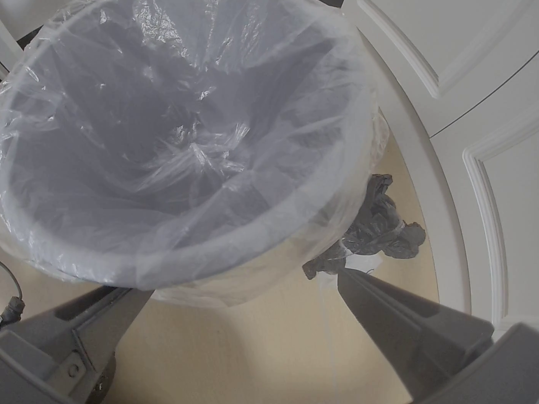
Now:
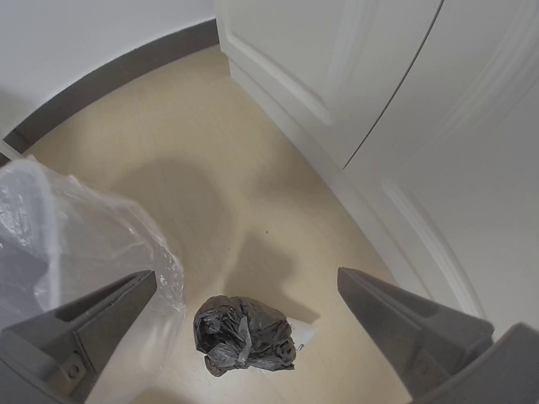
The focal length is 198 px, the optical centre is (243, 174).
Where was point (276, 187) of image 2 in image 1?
hidden
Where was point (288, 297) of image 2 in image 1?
hidden
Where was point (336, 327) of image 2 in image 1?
[385, 270]
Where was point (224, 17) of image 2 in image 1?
out of view
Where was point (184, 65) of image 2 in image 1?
hidden
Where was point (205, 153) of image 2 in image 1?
hidden
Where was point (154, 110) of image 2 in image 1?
hidden
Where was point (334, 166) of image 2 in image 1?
[419, 134]
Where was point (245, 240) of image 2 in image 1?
hidden
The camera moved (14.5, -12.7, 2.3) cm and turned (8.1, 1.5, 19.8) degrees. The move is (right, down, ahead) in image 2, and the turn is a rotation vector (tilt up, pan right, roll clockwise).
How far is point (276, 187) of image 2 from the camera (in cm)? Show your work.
Same point in image 1: hidden, so can't triangulate
Estimated depth ≈ 36.3 cm
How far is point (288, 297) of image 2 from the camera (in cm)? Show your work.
Same point in image 1: hidden, so can't triangulate
Estimated depth ≈ 27.6 cm
